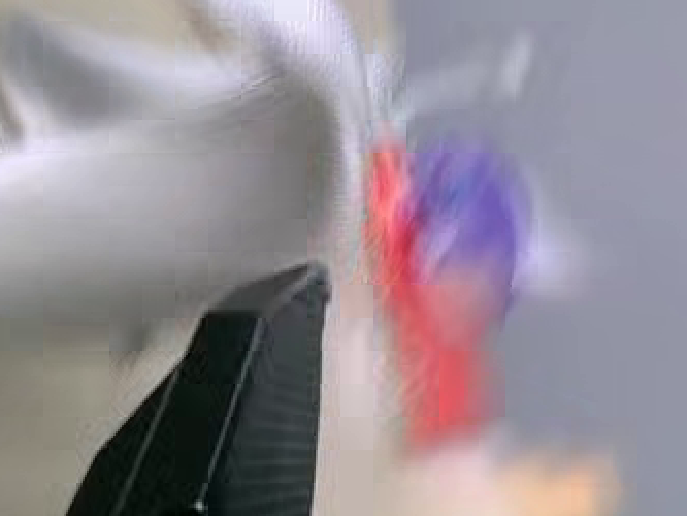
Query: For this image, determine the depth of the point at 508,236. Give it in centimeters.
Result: 56.2
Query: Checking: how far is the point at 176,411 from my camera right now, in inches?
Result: 2.8
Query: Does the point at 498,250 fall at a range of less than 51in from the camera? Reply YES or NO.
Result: YES
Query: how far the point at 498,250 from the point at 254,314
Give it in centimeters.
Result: 48.1
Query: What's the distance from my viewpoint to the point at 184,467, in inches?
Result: 2.6
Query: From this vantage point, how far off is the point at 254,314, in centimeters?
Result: 8.2
